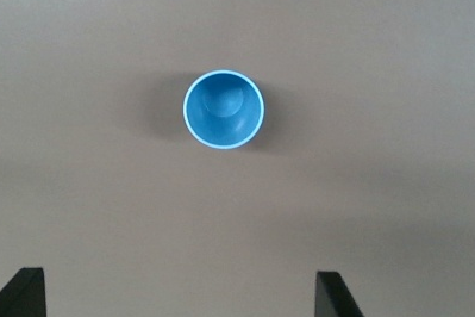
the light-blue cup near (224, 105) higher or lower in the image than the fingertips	higher
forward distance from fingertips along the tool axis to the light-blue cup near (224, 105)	39.9 centimeters
